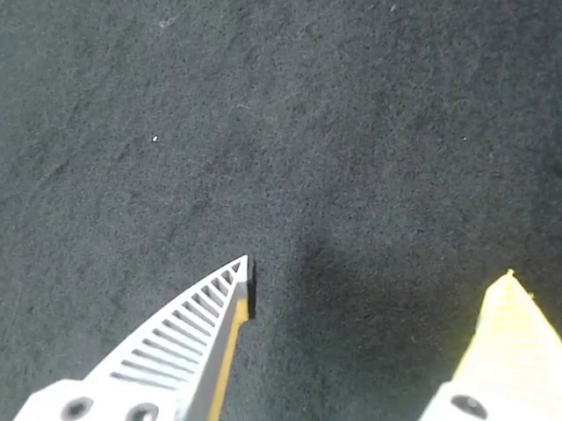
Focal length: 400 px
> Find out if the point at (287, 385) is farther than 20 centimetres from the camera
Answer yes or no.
no
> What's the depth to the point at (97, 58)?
About 17.7 centimetres.
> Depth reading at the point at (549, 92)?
12.9 centimetres, roughly.
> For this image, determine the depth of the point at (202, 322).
About 10.0 centimetres.
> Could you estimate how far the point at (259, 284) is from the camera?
Roughly 14.6 centimetres.
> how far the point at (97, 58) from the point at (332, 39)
Around 10.3 centimetres.
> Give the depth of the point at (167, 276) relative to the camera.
15.6 centimetres from the camera.
